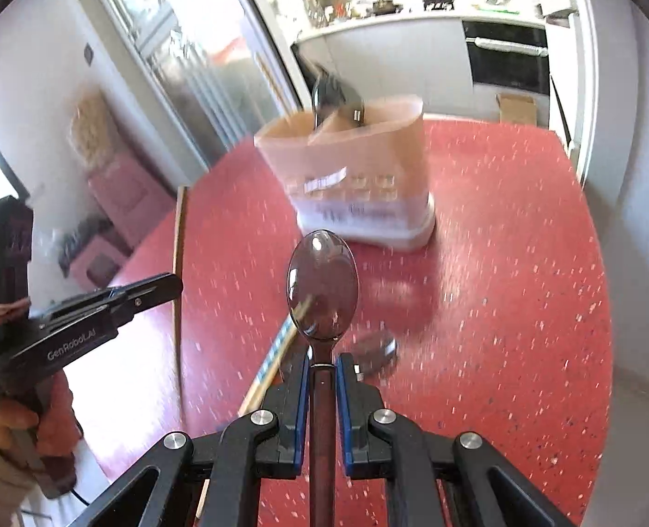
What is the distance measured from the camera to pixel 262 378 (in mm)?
227

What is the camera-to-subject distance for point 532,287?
0.663 feet

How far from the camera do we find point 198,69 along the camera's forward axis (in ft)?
2.290

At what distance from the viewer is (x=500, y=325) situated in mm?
193

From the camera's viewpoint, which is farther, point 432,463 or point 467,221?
point 467,221

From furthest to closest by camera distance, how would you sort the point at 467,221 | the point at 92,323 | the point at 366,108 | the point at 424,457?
the point at 467,221
the point at 366,108
the point at 92,323
the point at 424,457

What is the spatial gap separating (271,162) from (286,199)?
5.94 inches

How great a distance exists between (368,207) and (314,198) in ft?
0.187

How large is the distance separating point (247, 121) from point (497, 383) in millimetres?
970

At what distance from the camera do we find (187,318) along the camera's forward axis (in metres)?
0.315

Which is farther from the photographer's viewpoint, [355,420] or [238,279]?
[238,279]

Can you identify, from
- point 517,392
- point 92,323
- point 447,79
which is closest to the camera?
point 92,323

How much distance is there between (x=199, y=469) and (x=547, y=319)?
0.250 metres

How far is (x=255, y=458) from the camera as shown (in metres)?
0.060

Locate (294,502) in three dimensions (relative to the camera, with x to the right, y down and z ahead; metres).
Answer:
(-0.022, 0.170, 0.151)

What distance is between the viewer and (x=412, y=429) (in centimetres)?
6.7

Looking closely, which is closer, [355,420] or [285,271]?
[355,420]

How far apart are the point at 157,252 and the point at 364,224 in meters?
0.392

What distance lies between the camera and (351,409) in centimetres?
7.8

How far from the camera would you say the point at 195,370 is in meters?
0.259

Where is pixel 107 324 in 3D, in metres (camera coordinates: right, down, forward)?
(-0.118, 0.030, 0.120)

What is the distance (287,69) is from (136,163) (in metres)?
1.141

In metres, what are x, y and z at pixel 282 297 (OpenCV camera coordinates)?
(-0.043, 0.034, 0.287)
